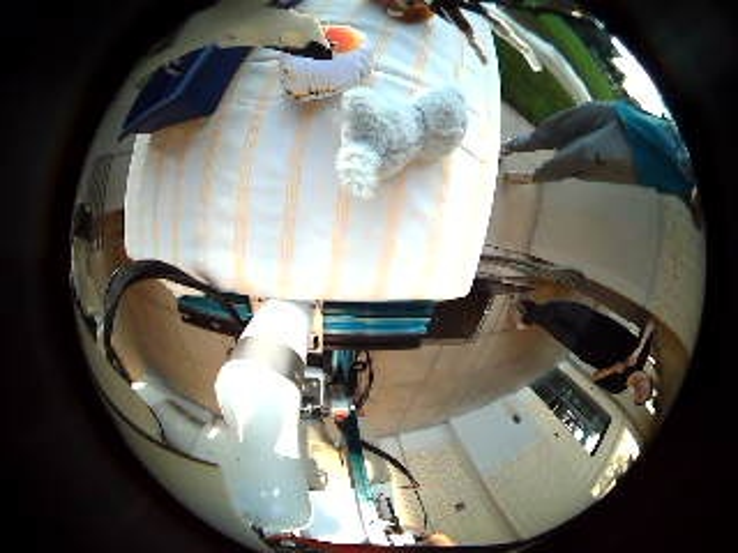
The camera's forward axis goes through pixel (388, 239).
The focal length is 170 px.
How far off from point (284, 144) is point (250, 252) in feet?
0.461

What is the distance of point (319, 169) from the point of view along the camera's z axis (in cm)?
17.4

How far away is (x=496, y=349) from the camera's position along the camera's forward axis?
95.2cm

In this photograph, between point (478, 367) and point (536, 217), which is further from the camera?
point (478, 367)

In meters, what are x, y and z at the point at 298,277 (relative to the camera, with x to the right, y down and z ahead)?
(-0.108, 0.028, 0.201)

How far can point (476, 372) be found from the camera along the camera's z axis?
0.979m

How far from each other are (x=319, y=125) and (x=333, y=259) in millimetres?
163

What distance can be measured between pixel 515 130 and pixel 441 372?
5.211ft

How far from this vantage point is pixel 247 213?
0.173 m

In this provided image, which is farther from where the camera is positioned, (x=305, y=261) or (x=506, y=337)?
(x=506, y=337)

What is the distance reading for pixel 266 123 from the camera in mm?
147

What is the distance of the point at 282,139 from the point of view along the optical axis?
16.1cm

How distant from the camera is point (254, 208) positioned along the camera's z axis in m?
0.174

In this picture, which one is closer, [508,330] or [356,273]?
[356,273]

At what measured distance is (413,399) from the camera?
1017mm

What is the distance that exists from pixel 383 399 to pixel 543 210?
162.5 cm

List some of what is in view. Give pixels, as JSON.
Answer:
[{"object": "grey fluffy bone-shaped toy", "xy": [397, 134]}]

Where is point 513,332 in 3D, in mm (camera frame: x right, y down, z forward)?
(848, 519, 932)
